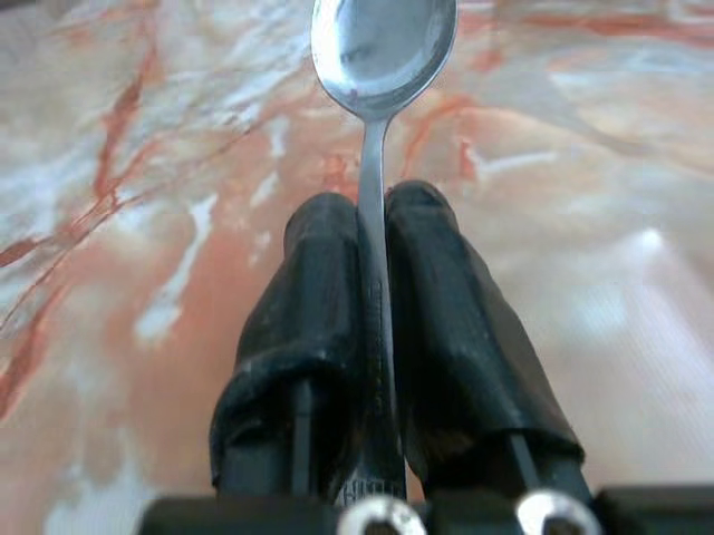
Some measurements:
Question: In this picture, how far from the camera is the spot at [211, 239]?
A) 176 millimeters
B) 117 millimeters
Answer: A

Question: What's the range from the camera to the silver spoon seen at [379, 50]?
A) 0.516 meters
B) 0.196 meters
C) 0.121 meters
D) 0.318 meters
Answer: C

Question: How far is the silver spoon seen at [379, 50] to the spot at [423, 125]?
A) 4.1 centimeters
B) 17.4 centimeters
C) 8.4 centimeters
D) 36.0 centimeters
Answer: C

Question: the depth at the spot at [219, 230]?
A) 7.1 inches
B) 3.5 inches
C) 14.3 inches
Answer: A

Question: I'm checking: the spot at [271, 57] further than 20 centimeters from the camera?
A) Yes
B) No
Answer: A

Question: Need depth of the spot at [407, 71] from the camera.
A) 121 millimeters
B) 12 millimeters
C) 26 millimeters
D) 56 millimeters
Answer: A

